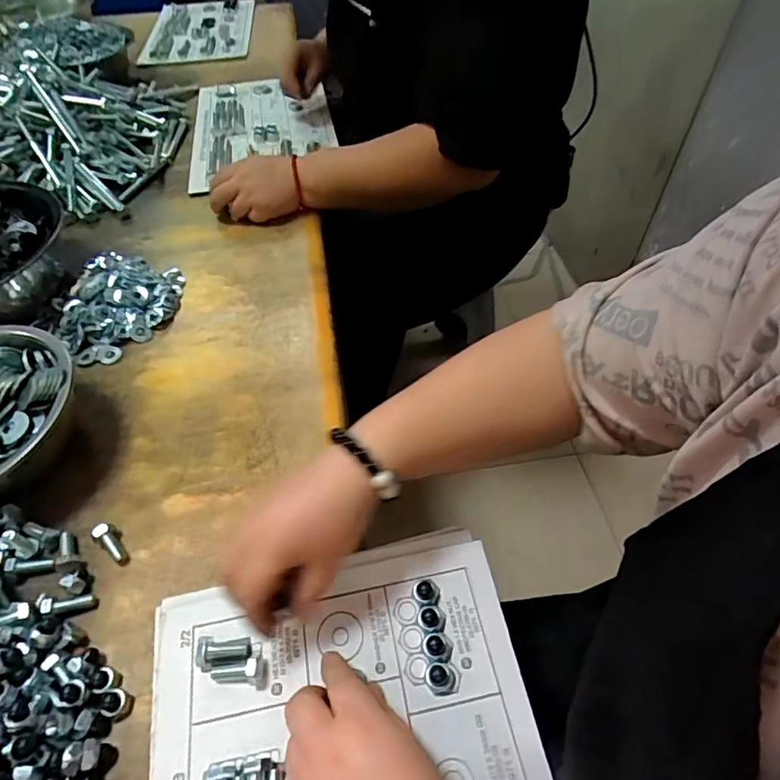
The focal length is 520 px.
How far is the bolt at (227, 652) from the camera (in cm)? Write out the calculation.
Edge pixels: (196, 654), (252, 654)
Physical size ≈ 3.6 cm
Size in the image = 252 − 196 = 56 px
Depth = focal length × physical size / size in the image = 520 × 3.6 / 56 = 33.4 cm
